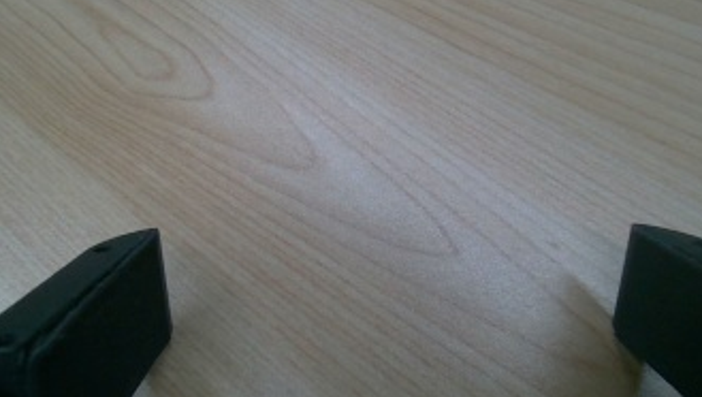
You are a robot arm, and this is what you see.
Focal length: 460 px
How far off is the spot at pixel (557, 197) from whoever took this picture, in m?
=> 0.112 m
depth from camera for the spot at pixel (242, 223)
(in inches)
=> 4.3 in
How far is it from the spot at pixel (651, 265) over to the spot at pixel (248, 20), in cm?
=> 12.0 cm
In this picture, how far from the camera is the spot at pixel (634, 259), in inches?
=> 3.2 in
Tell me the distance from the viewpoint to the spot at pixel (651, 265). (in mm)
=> 77 mm
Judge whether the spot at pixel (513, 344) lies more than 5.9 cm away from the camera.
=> Yes
